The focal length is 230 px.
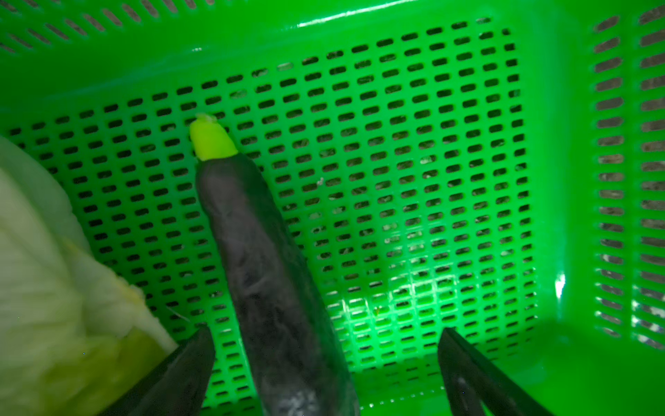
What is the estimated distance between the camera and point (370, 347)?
0.13 metres

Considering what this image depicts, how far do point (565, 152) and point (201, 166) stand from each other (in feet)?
0.55

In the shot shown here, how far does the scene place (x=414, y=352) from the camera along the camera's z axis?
5.16 inches

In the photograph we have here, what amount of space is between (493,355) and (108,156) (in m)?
0.23

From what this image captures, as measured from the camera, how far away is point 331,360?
0.09 m

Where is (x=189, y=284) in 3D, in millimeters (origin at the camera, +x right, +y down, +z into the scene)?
(-71, 38, 124)

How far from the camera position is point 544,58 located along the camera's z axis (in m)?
0.11

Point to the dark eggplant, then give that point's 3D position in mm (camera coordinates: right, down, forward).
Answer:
(259,259), at (-25, 19, 89)

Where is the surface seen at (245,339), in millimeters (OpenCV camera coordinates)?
(-31, 49, 92)

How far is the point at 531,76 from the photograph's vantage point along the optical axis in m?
0.11

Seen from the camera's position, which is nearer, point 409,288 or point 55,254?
point 55,254

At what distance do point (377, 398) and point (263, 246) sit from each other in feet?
0.37

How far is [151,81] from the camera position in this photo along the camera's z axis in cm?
10.7

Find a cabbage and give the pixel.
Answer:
[47, 288]

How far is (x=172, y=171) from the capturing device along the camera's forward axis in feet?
0.37

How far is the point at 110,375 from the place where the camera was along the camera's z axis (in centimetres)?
7.1

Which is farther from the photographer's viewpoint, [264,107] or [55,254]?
[264,107]

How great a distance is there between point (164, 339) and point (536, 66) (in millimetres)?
198
